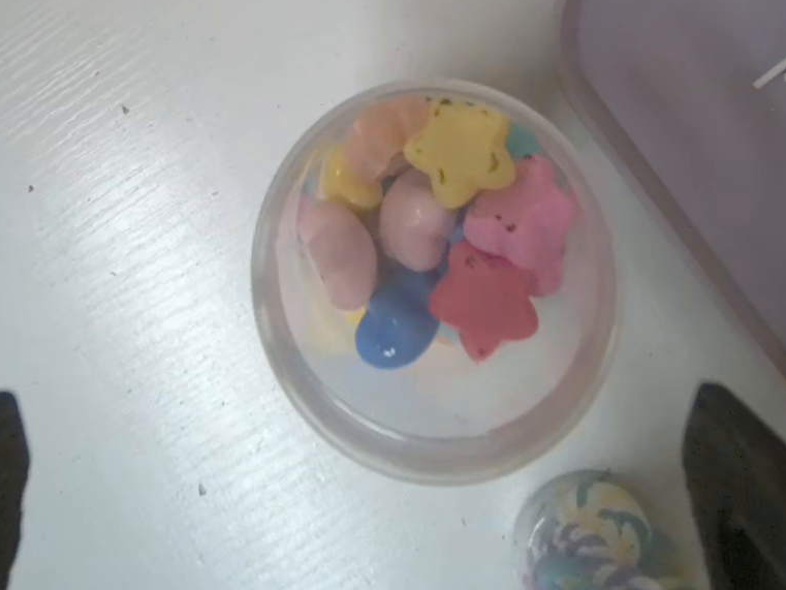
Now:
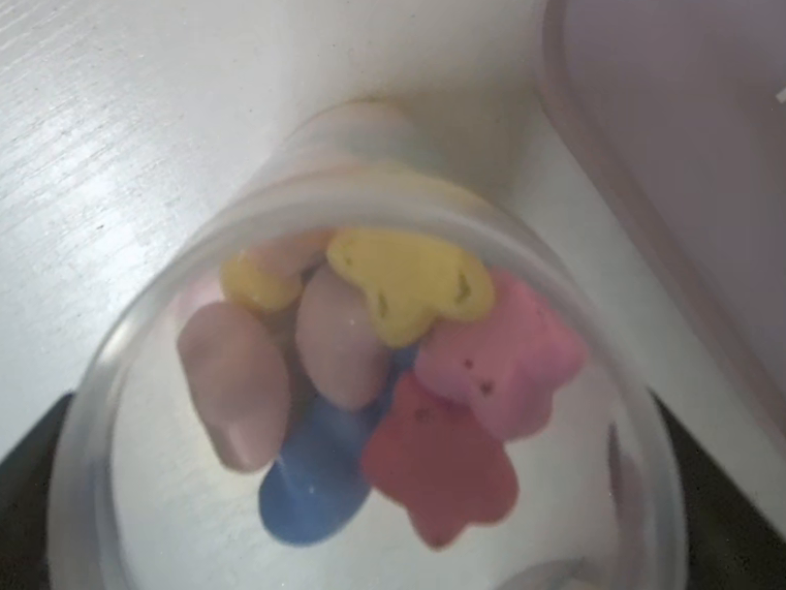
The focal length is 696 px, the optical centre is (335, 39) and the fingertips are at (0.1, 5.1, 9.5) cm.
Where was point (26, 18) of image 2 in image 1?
[160, 31]
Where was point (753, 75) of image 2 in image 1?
[736, 69]
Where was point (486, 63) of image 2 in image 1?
[518, 59]
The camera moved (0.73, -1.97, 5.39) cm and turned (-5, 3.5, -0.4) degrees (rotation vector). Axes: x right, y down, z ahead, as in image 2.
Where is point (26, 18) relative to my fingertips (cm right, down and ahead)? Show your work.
Same point in image 1: (160, 31)
Lens distortion: small
Without the rotation = (160, 31) rotated by (5, -3.5, 0.4) degrees = (113, -32)
Disparity in x = 113 − 26 = 87 px
Pixels from centre = 113 − 335 = -222 px
Depth = (focal length × move right − pixels from centre × move ahead) ÷ disparity = (696 × 0.73 − (-222) × 5.39) ÷ 87 = (508.08 − (-1196.58)) ÷ 87 = 1704.66 ÷ 87 = 19.6 cm
Right of the camera = (x − centre x) × depth ÷ focal length = (26 − 335) × 19.6 ÷ 696 = -8.7 cm
Down from the camera = (y − centre y) × depth ÷ focal length = (18 − 39) × 19.6 ÷ 696 = -0.6 cm
Offset = (right, down, depth) − fingertips = (-8.7, -0.6, 19.6) − (0.1, 5.1, 9.5) = (-8.8, -5.7, 10.1) cm
Is that point where the fingertips would close? no
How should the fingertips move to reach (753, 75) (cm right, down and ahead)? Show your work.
Same point in image 1: (736, 69)
Lens distortion: small
Without the rotation = (736, 69) rotated by (5, -3.5, 0.4) degrees = (681, 11)
Disparity in x = 681 − 753 = -72 px
Pixels from centre = 681 − 335 = 346 px
Depth = (focal length × move right − pixels from centre × move ahead) ÷ disparity = (696 × 0.73 − 346 × 5.39) ÷ (-72) = (508.08 − 1864.94) ÷ (-72) = -1356.86 ÷ (-72) = 18.8 cm
Right of the camera = (x − centre x) × depth ÷ focal length = (753 − 335) × 18.8 ÷ 696 = 11.3 cm
Down from the camera = (y − centre y) × depth ÷ focal length = (75 − 39) × 18.8 ÷ 696 = 1.0 cm
Offset = (right, down, depth) − fingertips = (11.3, 1.0, 18.8) − (0.1, 5.1, 9.5) = (11.2, -4.1, 9.3) cm
Is that point where the fingertips would close? no
